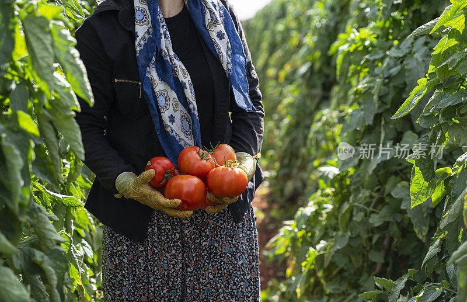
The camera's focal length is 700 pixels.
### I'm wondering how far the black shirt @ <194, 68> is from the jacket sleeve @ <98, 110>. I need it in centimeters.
27.0 cm

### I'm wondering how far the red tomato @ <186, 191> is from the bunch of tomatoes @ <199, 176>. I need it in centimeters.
9.5 cm

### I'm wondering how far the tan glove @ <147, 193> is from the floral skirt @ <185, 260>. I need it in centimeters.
24.6 cm

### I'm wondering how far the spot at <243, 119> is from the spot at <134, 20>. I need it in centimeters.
40.3 cm

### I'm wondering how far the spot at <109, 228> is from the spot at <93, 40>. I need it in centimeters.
48.7 cm

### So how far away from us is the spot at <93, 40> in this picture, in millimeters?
1728 mm

